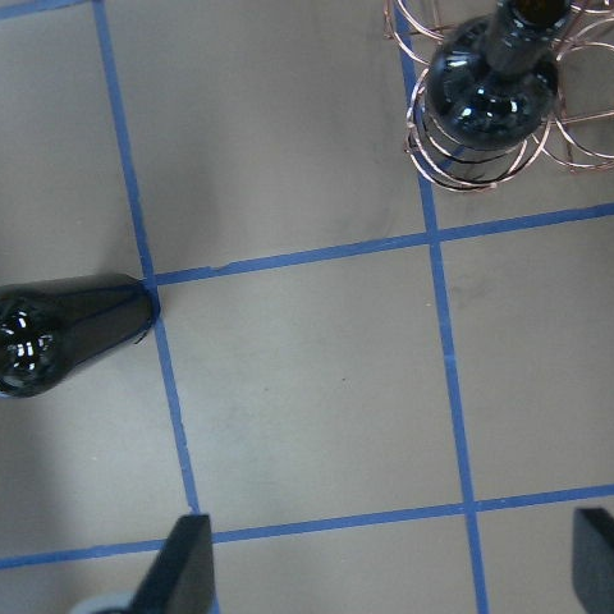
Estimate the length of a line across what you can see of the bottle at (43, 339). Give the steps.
Physical span ≈ 6.6 cm
Edge pixels: (37, 283), (49, 387)
Span in the image = sqrt((49 - 37)^2 + (387 - 283)^2) = 105 px
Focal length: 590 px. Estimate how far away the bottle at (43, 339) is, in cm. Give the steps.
Distance from the camera = focal length * physical span / span in the image = 590 * 6.6 / 105 = 37.1 cm
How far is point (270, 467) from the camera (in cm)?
53.2
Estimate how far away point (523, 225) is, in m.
0.492
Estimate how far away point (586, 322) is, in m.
0.499
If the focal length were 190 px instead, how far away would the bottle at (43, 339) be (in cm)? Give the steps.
Distance from the camera = focal length * physical span / span in the image = 190 * 6.6 / 105 = 11.9 cm
